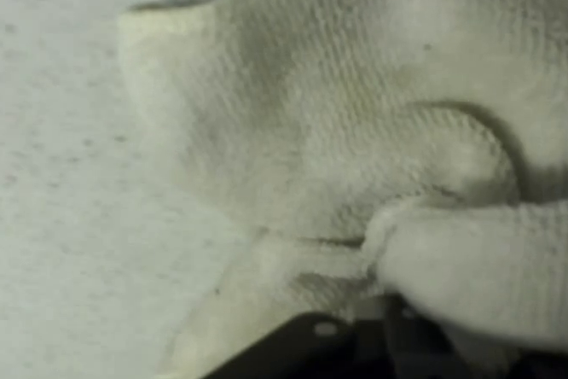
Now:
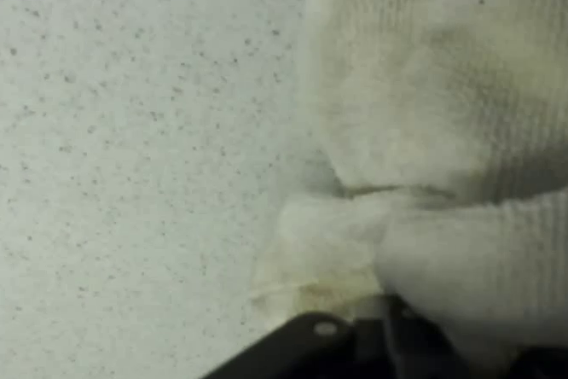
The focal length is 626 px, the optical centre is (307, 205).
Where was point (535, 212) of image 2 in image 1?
moved
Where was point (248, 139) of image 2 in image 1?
[93, 242]
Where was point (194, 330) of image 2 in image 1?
out of view
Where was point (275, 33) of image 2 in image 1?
[117, 139]
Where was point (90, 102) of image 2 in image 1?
out of view
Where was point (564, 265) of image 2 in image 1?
moved
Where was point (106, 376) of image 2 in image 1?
out of view
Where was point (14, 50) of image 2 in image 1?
out of view
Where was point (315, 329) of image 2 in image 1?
on the gripper
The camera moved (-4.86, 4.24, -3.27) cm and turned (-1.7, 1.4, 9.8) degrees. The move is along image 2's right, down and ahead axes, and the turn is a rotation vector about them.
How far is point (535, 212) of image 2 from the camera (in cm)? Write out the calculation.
In image 1: it moved, so can't triangulate
Estimated depth: about 12.5 cm
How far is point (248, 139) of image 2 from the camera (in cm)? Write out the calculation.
In image 1: (93, 242)
Lens distortion: small
With the camera's turn undone = (93, 242) rotated by (1.7, -1.4, -9.8) degrees = (84, 261)
Parallax in x = 84 - 248 = -164 px
Pixels from centre = 84 - 307 = -223 px
Depth = (focal length * move right - pixels from centre * move ahead) / parallax = (626 * (-4.86) - (-223) * (-3.27)) / (-164) = (-3042.36 - 729.21) / (-164) = -3771.57 / (-164) = 23.0 cm
